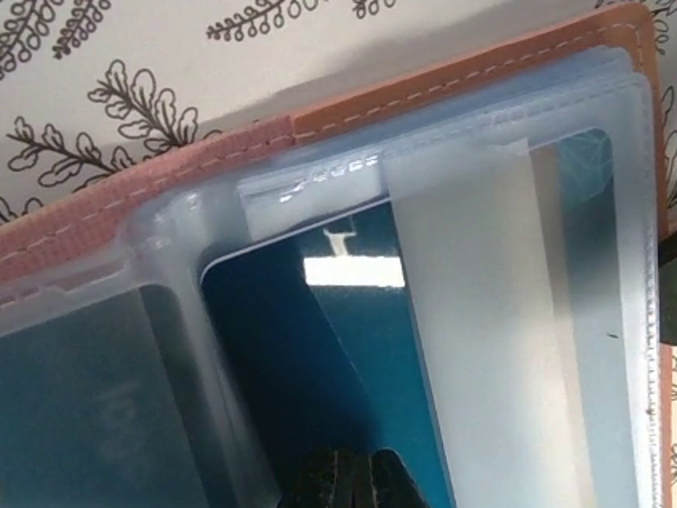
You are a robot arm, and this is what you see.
Input: What's farther from the viewpoint: the spot at (53, 500) or the spot at (488, 483)? Format: JSON
Output: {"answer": "spot at (488, 483)"}
Input: What's farther from the viewpoint: the spot at (132, 26) or the spot at (618, 250)? Format: JSON
Output: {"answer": "spot at (618, 250)"}
Input: From where this photo was taken, how far away is the spot at (287, 278), in millimetres? Format: JSON
Output: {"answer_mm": 81}
Input: Please estimate how far the spot at (488, 483) lies from the spot at (132, 26). I need it in millimetres. Format: JSON
Output: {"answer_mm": 78}
Input: Roughly how far is the spot at (237, 114) from the spot at (287, 278) in the actual scene, in millimetres? Format: JSON
Output: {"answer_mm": 20}
Input: What's the z-distance of the spot at (237, 114) from the camera, in millimetres? Format: JSON
Output: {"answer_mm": 80}
